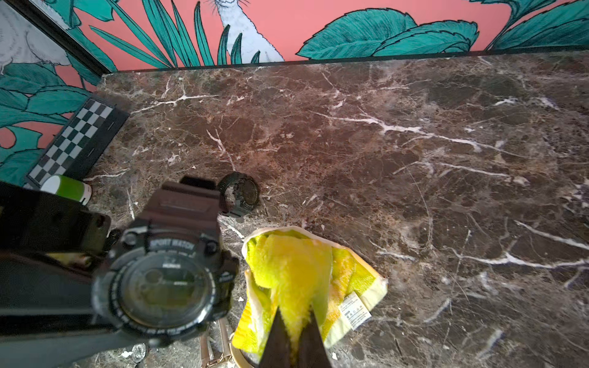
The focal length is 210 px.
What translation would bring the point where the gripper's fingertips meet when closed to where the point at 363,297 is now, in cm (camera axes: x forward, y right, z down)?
(17.8, 9.5, 8.3)

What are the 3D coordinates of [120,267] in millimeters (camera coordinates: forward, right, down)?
(76, -63, 27)

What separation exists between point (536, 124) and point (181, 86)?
0.69 m

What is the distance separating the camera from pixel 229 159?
41.2 cm

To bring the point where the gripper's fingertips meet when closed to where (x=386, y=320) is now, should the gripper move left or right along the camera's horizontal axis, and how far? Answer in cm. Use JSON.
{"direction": "right", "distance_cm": 12.2}

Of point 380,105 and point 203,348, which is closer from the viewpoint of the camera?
point 203,348

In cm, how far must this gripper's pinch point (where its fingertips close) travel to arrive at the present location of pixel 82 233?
13.3

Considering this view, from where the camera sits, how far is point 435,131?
333 millimetres

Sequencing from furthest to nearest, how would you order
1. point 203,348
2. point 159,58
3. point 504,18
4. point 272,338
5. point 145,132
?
point 159,58 → point 145,132 → point 504,18 → point 203,348 → point 272,338

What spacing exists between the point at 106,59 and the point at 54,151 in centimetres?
30.0

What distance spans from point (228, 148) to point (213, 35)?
0.27 m

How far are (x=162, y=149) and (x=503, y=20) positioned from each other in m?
0.67

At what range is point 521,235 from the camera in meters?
0.26

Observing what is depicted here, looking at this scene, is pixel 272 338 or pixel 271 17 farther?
pixel 271 17

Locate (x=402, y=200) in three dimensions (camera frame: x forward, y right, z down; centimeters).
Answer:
(31.0, 16.6, 1.6)

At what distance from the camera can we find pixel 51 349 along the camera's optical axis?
0.08 m

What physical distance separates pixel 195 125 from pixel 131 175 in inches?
7.01

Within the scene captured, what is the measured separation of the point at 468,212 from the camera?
0.28m

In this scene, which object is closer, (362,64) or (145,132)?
(362,64)

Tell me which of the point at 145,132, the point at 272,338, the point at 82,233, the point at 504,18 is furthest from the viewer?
the point at 145,132

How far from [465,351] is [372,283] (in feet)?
0.38

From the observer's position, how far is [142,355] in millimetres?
318

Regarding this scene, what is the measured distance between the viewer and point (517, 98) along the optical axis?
0.32 metres

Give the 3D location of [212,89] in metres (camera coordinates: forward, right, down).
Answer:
(0.491, -0.187, -0.221)

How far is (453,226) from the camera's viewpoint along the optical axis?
283 millimetres

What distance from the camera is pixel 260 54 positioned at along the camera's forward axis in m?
0.50

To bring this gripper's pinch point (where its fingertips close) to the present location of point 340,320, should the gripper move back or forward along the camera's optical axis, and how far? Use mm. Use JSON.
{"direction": "forward", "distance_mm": 173}
